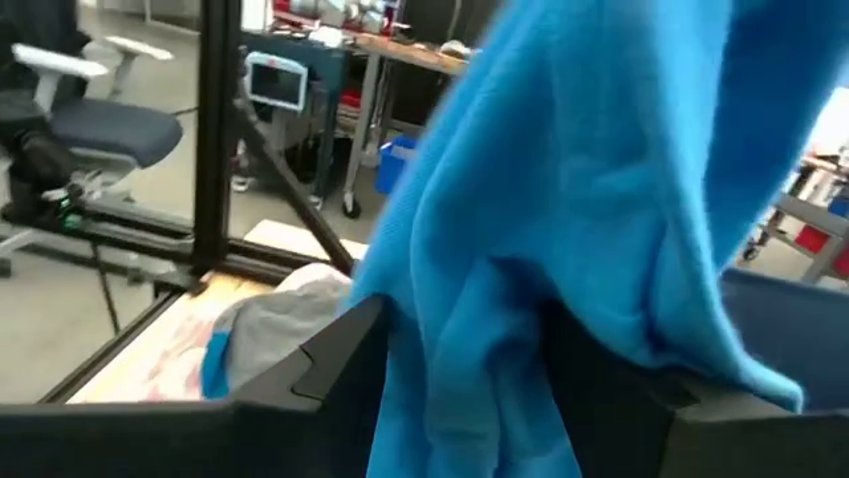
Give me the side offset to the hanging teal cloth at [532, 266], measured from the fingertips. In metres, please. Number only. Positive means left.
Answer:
-0.011
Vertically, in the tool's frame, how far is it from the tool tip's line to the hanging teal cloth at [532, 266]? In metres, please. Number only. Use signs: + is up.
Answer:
0.020
